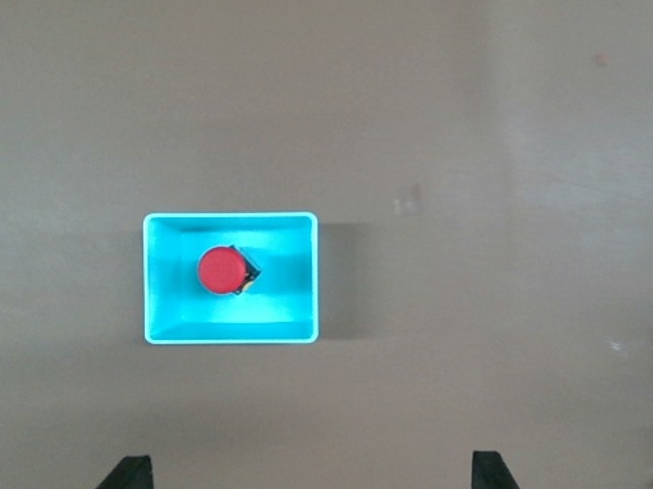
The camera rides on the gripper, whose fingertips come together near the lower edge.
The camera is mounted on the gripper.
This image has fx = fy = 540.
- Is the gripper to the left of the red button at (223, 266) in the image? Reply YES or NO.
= NO.
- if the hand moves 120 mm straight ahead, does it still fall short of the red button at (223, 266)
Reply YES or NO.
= YES.
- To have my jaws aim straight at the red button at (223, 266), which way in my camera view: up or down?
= up
